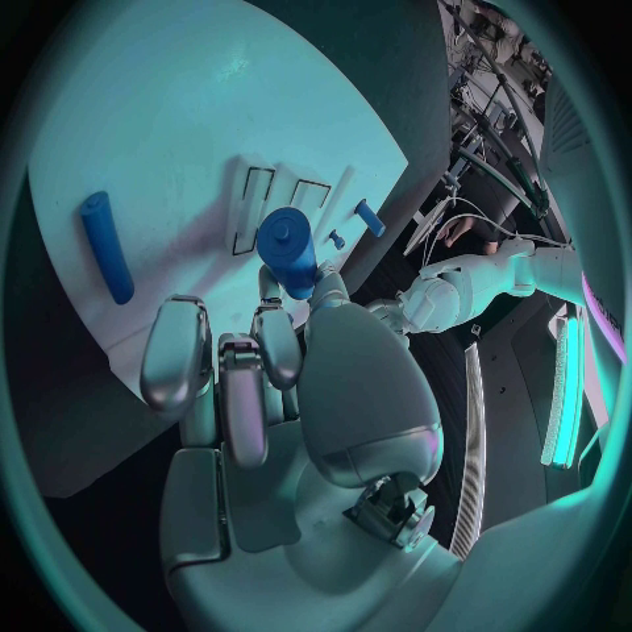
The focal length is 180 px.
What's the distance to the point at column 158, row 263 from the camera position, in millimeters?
Approximately 88 mm.
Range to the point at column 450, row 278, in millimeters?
About 284 mm.
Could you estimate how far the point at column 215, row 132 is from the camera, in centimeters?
That's 6.5 cm.
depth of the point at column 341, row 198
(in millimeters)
It's about 184 mm away.
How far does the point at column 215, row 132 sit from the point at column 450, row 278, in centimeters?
Approximately 39.5 cm.
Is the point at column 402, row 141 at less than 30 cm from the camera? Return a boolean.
True
